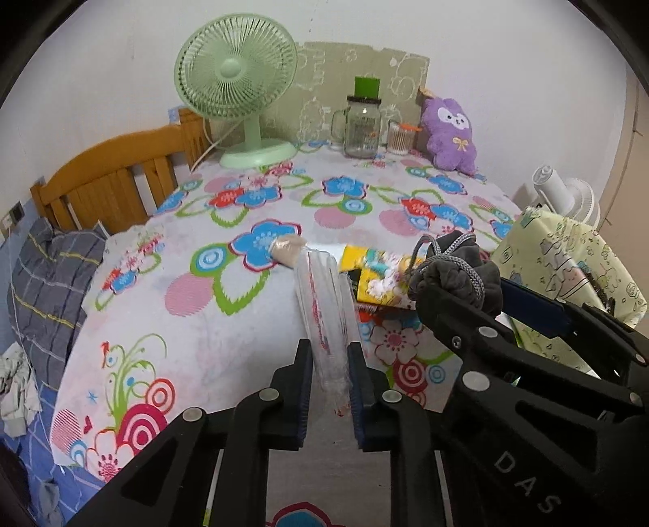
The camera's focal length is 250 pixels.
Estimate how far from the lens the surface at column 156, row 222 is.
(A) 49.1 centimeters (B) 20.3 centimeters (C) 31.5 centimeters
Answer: (C) 31.5 centimeters
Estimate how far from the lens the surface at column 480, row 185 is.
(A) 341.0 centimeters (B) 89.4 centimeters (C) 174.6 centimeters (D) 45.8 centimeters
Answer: (D) 45.8 centimeters
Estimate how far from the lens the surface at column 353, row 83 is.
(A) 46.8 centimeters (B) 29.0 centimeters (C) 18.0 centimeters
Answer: (A) 46.8 centimeters
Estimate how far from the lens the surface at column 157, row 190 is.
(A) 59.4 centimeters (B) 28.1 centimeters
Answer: (A) 59.4 centimeters
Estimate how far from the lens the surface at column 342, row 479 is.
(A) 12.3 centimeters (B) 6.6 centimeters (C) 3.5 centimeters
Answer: (A) 12.3 centimeters
